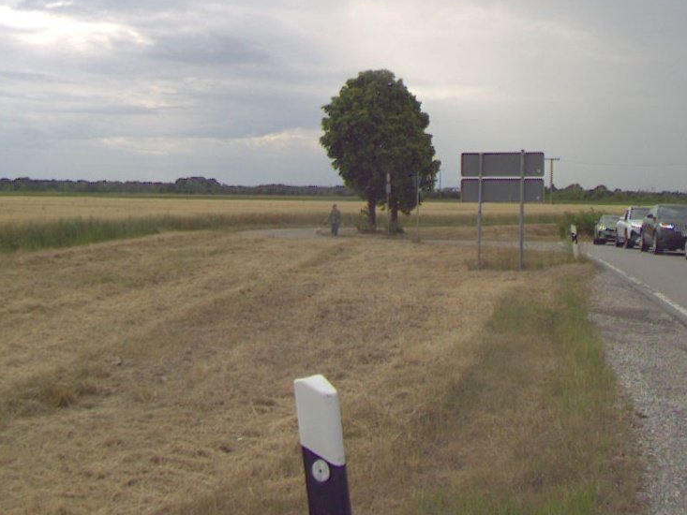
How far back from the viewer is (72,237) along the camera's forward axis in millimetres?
32396

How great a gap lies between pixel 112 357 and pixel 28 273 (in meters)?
10.5

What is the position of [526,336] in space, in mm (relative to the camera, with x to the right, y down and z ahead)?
(2100, 866, 10885)

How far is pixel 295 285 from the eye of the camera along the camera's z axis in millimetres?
17537

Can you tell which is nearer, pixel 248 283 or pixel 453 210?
pixel 248 283

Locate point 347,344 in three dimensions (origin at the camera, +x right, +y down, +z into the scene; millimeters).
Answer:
(35, 907, 10280)

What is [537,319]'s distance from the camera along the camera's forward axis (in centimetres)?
1214

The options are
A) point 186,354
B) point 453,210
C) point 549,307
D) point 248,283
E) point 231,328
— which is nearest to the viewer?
point 186,354

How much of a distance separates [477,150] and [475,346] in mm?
14607

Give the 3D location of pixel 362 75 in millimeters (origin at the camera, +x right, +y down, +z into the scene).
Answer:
(964, -9253, 48485)

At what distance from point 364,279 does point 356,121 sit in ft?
90.0

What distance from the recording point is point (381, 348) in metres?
9.98

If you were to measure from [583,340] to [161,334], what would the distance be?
4.76m

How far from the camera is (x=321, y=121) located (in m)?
48.0

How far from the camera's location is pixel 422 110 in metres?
55.3

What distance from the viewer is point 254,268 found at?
21338 millimetres

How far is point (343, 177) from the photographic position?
48.4 meters

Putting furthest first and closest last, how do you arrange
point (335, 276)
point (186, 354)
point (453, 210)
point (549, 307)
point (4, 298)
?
point (453, 210) → point (335, 276) → point (4, 298) → point (549, 307) → point (186, 354)

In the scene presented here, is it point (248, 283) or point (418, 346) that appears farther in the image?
point (248, 283)

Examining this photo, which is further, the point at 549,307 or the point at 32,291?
the point at 32,291

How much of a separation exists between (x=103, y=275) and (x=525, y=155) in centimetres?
1078

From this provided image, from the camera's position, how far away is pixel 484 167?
23.8 meters

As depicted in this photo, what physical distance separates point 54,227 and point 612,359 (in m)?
25.1
